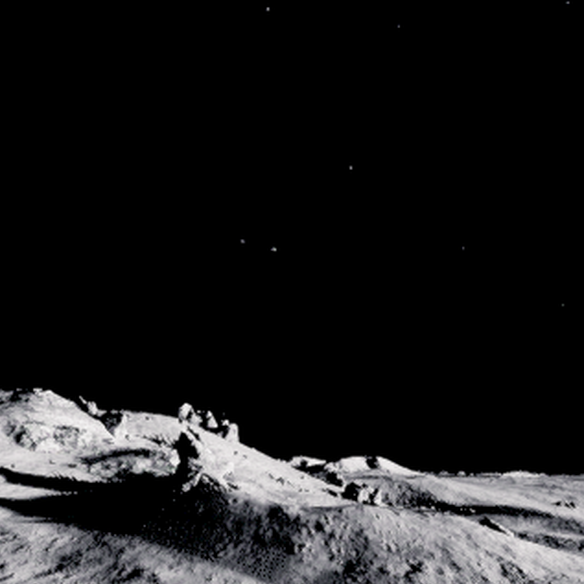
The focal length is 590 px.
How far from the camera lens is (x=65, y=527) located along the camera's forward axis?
95.2 ft

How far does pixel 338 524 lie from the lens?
27127mm

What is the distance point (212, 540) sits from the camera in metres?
25.8

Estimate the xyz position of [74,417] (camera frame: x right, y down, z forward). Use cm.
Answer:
(-1930, 1208, 5461)

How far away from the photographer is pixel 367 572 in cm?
2193

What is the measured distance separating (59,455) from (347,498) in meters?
22.7

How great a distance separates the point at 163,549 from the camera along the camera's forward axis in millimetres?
25202

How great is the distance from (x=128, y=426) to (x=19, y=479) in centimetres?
2633

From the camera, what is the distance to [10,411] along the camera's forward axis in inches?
2024

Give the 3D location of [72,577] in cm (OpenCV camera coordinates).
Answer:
(-830, 1112, 2197)

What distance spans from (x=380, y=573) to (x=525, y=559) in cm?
932

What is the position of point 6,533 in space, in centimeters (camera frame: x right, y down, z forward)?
(-1323, 1164, 2770)

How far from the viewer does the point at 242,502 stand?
30.2 meters

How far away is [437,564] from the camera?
23.3 meters

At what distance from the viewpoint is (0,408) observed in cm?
5338

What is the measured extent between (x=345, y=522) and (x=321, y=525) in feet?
5.07
